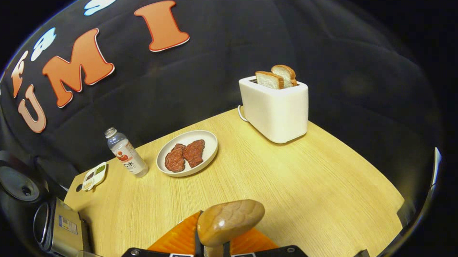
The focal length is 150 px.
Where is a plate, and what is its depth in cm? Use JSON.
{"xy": [191, 136], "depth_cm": 52.7}
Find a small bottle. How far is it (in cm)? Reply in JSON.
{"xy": [119, 144], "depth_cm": 38.5}
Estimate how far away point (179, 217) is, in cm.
29.9
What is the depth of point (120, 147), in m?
0.387
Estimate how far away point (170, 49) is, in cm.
45.2
